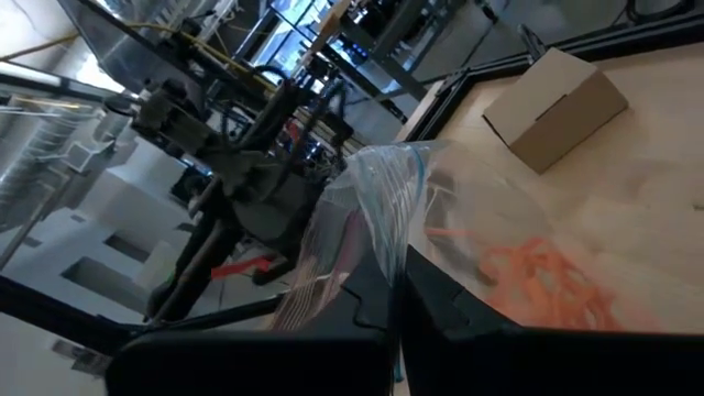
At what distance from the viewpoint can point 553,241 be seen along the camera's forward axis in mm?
318

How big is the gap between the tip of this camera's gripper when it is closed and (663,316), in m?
0.221

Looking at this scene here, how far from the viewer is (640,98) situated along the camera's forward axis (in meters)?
0.333

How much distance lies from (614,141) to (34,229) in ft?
19.926

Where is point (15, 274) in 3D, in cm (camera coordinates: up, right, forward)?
(-92.8, -421.2, 439.1)

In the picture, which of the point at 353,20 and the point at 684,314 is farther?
the point at 353,20

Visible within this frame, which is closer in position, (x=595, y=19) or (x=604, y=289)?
(x=604, y=289)

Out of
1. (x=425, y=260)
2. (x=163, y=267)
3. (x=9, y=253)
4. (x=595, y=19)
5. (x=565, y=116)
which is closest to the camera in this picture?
(x=425, y=260)

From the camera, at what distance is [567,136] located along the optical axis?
0.356m

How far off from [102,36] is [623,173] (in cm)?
106.5

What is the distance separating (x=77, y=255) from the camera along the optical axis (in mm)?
4694

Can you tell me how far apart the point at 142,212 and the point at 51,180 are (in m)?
1.071

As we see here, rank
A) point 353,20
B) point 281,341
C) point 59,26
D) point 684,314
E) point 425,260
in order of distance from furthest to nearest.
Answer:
point 59,26 > point 353,20 > point 684,314 > point 425,260 > point 281,341

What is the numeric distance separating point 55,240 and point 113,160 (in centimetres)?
125.8

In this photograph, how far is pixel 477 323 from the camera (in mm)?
60

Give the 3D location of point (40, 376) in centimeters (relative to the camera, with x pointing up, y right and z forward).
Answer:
(-204.3, -363.4, 408.5)

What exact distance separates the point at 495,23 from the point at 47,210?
18.019 ft

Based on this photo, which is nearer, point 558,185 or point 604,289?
point 604,289

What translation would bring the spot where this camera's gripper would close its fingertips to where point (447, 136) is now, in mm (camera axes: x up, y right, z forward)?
(126, 148, 504)

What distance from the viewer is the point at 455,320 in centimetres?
6.1

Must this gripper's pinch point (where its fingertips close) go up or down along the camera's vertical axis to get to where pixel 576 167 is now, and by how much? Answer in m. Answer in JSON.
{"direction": "up", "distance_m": 0.050}

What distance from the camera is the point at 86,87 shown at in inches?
121.03

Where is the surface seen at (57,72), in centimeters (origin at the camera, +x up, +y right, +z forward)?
(112.6, -262.1, 311.3)

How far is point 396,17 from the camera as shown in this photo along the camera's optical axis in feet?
6.922

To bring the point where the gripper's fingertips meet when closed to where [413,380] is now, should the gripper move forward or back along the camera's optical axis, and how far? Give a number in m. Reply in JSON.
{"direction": "back", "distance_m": 0.029}

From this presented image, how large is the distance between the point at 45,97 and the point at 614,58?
12.641 feet

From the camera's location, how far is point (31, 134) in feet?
11.934
